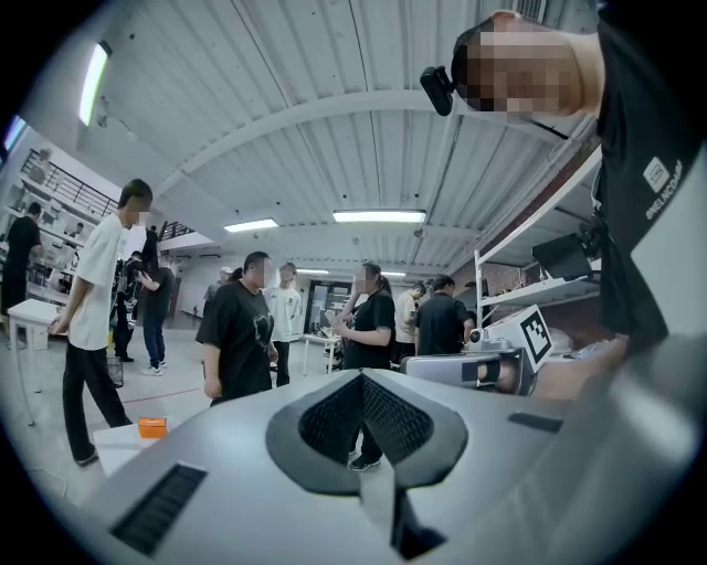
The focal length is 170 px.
**Question:** The surface at [282, 140] and the surface at [319, 328]: distance?
**Answer:** 2.90 m

**Question:** If I'm looking through this camera, how far away is the surface at [319, 328]?
**Answer:** 3.05 m

**Question:** Which one is deeper in the image, the surface at [260, 283] or the surface at [341, 149]?
**Answer:** the surface at [341, 149]

**Question:** in the picture how much farther away the surface at [339, 267] is than the surface at [329, 234]
**Answer:** 1.65 m

**Question:** Is the surface at [243, 361] out past 0.39 m from the camera? True or false?
**Answer:** true

**Question:** what depth is the surface at [282, 140] at
**Answer:** 1.35 m

